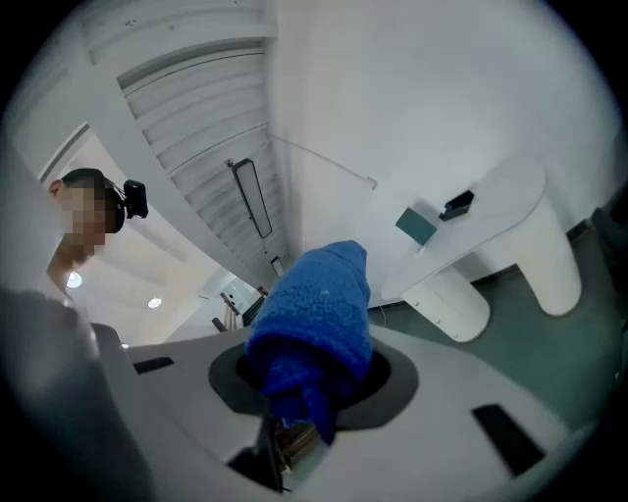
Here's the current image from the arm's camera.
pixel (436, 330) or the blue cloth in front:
The blue cloth.
